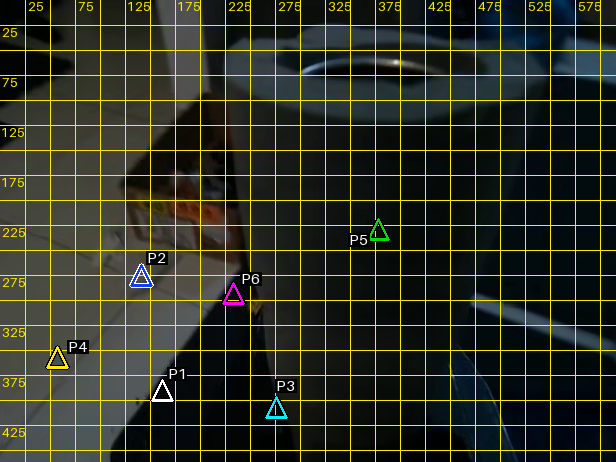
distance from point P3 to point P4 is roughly 41.0 in
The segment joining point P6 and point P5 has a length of 40.6 in.
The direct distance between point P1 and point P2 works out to 11.9 in.
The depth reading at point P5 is 2.2 in.
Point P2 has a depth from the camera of 43.1 in.
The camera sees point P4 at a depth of 37.3 in.
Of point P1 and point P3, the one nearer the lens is point P3.
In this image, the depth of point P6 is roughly 41.8 in.
